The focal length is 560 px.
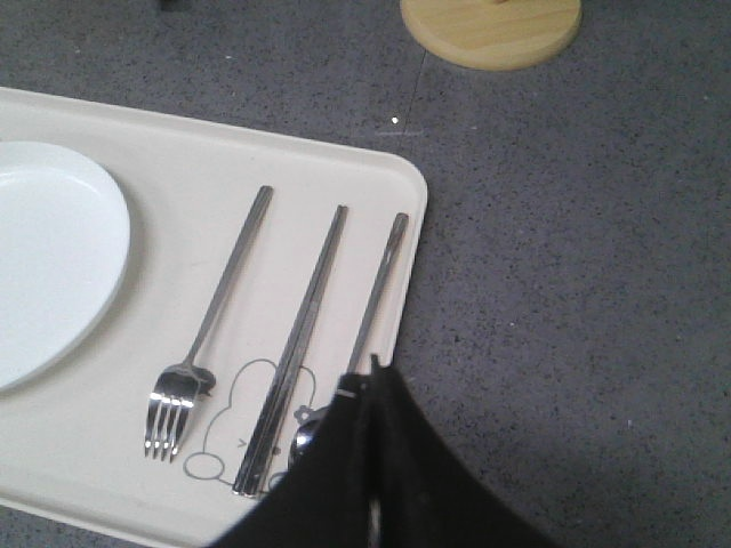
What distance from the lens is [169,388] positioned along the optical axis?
0.314 meters

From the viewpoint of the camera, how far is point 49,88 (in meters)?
0.440

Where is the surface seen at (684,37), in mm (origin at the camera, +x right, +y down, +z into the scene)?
(263, -183, 462)

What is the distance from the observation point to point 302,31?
18.53 inches

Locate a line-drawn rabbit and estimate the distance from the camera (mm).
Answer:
[241,417], 316 mm

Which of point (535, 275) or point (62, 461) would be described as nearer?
point (62, 461)

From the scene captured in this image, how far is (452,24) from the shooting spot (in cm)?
45.6

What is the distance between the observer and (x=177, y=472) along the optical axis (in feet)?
0.993

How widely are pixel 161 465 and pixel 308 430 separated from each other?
8.1cm

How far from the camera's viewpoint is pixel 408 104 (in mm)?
430

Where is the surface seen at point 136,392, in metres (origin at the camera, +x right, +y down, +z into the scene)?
(-0.129, 0.075, 0.324)

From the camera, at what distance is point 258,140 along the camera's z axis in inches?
15.98

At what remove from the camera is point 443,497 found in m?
0.071

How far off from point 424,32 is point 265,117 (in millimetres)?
148

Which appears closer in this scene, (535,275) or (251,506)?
(251,506)

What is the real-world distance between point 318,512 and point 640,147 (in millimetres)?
411

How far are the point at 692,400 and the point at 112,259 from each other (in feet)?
1.147

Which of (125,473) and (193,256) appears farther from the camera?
(193,256)
